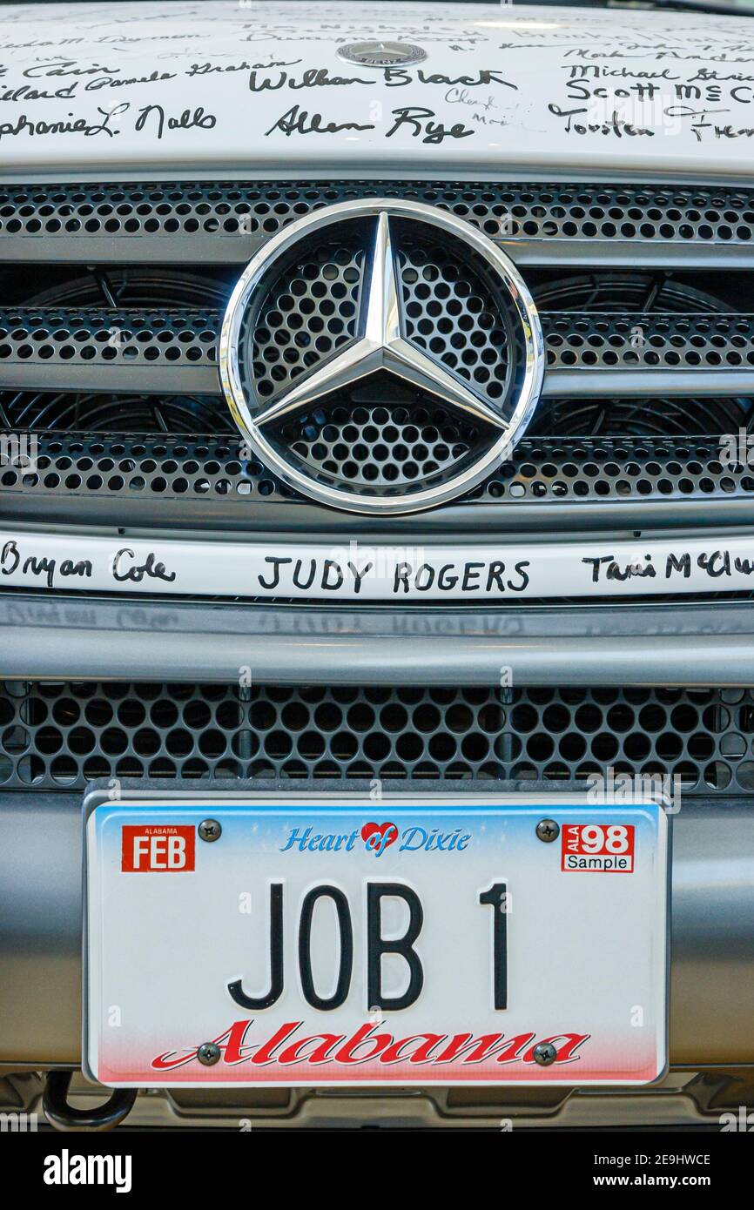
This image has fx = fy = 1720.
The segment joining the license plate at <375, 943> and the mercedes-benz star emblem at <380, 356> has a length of 319 millimeters.
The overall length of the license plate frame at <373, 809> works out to 311 millimeters.
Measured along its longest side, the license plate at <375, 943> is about 307 millimeters.
